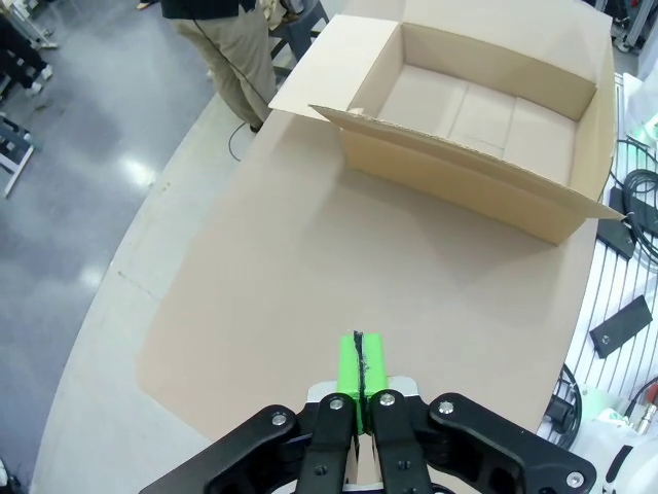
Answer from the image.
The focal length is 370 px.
### Of pixel (x=535, y=427) and pixel (x=610, y=377), which lies nearer to the camera?
pixel (x=535, y=427)

### Distance from camera to pixel (x=215, y=434): does it exceed 70 centimeters?
nope

### What's the camera depth reading for pixel (x=236, y=228)? No need to be exact.
approx. 59 centimeters

### Give the depth of pixel (x=485, y=51) relative to the camera. No need to be exact.
approx. 51 centimeters

